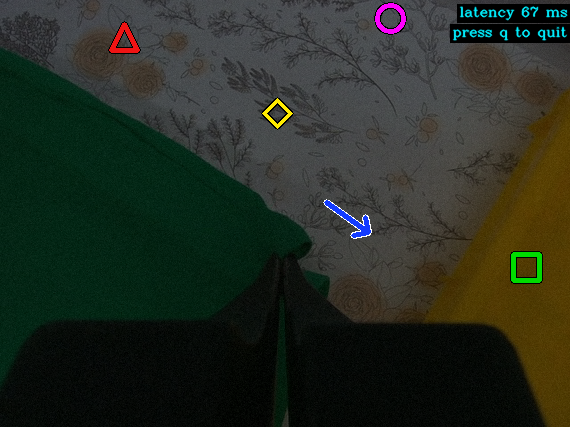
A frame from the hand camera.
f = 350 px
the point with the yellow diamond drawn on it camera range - 10.0 inches.
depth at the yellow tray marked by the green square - 9.3 inches.
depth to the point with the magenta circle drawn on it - 10.5 inches.
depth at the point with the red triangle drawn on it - 10.4 inches.
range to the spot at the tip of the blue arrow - 9.5 inches.
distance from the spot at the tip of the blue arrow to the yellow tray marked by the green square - 4.3 inches.
